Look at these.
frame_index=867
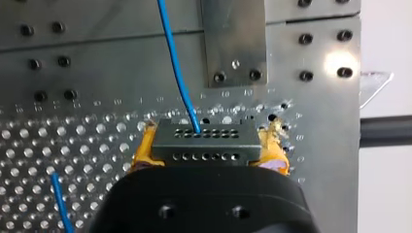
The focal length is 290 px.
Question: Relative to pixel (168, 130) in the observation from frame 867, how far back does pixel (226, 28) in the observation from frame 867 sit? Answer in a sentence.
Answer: How much farther pixel (226, 28) in the observation from frame 867 is than pixel (168, 130) in the observation from frame 867 from the camera: 4.7 in.

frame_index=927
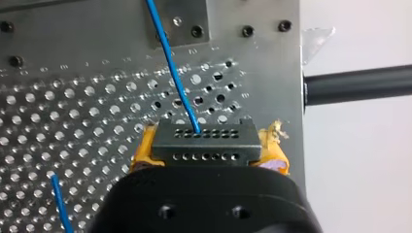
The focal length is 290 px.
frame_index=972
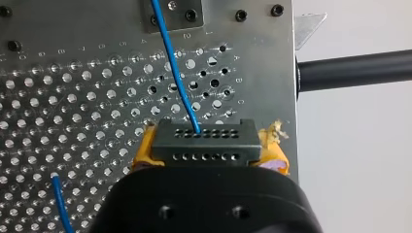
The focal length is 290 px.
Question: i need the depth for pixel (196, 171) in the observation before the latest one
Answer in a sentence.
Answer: The range from the camera to pixel (196, 171) in the observation before the latest one is 3.4 in.

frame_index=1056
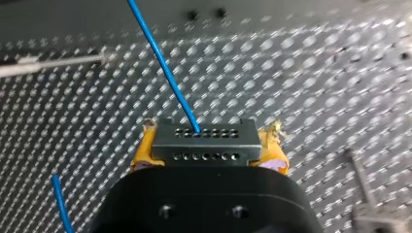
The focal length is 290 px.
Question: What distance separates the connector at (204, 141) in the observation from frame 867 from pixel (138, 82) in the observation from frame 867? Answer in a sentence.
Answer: The distance separating the connector at (204, 141) in the observation from frame 867 and pixel (138, 82) in the observation from frame 867 is roughly 6.6 in.

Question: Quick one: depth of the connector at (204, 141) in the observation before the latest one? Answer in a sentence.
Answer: Relative to the camera, the connector at (204, 141) in the observation before the latest one sits at a depth of 4.5 in.

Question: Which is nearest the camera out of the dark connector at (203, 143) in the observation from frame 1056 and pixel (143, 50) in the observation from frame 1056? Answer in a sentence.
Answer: In the comparison between the dark connector at (203, 143) in the observation from frame 1056 and pixel (143, 50) in the observation from frame 1056, the closer to the camera is the dark connector at (203, 143) in the observation from frame 1056.

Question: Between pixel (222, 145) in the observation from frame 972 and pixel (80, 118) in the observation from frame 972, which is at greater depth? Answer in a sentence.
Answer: When pixel (222, 145) in the observation from frame 972 and pixel (80, 118) in the observation from frame 972 are compared by camera distance, the farther is pixel (80, 118) in the observation from frame 972.

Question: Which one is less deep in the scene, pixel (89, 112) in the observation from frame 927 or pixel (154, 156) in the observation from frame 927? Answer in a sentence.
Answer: The nearer to the camera, of pixel (89, 112) in the observation from frame 927 and pixel (154, 156) in the observation from frame 927, is pixel (154, 156) in the observation from frame 927.

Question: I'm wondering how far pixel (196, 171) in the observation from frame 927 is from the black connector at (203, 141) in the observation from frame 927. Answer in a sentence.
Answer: Between the black connector at (203, 141) in the observation from frame 927 and pixel (196, 171) in the observation from frame 927, the distance is 1.2 in.

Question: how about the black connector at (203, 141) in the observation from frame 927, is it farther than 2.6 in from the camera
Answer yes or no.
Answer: Yes.

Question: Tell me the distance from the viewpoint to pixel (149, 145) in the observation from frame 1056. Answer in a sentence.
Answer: Relative to the camera, pixel (149, 145) in the observation from frame 1056 sits at a depth of 4.8 in.

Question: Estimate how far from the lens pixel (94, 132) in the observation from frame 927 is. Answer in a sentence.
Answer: By my estimate, pixel (94, 132) in the observation from frame 927 is 11.2 in from the camera.

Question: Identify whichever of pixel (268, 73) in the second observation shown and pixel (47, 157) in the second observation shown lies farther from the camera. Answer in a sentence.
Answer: Of pixel (268, 73) in the second observation shown and pixel (47, 157) in the second observation shown, the camera is farther from pixel (47, 157) in the second observation shown.

